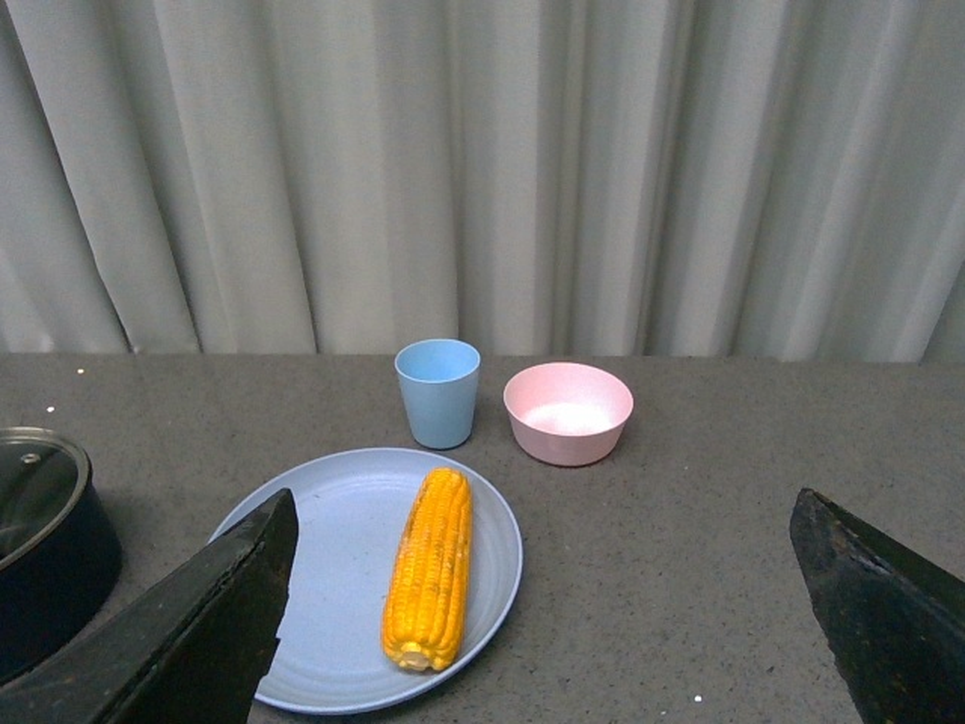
(1) Give the distance from the end effector fingertips to the wide light-blue plate @ <356, 493>. [centimetres]
Solution: Measured at the fingertips, my distance to the wide light-blue plate @ <356, 493> is 42.4 cm.
(2) Give the distance from the end effector fingertips to the light-blue cup @ <430, 411>. [centimetres]
Solution: Measured at the fingertips, my distance to the light-blue cup @ <430, 411> is 43.8 cm.
